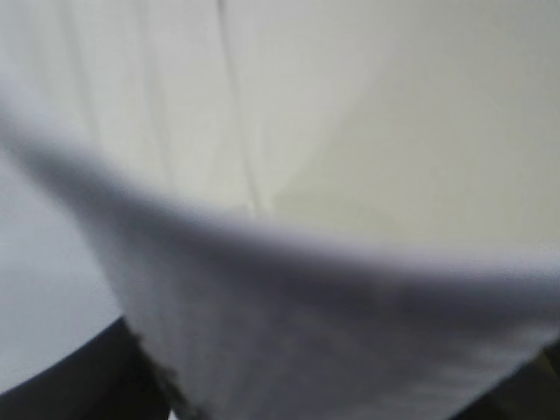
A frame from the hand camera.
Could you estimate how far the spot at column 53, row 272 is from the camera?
Roughly 35.0 cm.
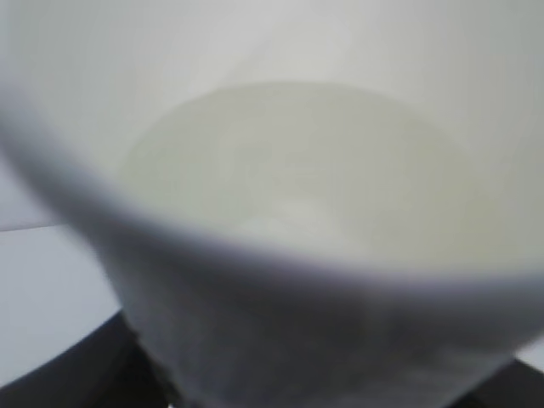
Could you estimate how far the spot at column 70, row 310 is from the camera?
Roughly 32.6 cm.
